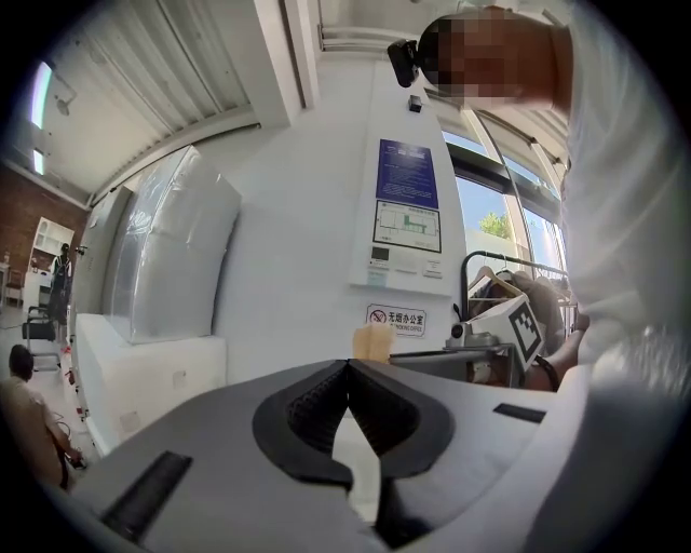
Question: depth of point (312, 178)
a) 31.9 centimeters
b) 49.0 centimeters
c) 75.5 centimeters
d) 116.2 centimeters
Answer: c) 75.5 centimeters

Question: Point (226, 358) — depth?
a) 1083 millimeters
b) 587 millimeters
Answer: b) 587 millimeters

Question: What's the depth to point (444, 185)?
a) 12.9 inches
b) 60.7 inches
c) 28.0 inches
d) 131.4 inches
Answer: c) 28.0 inches

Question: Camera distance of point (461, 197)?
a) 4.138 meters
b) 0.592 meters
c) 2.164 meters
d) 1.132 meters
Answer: d) 1.132 meters

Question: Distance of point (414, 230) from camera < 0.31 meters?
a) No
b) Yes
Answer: a) No

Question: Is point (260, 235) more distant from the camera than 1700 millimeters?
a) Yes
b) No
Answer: b) No

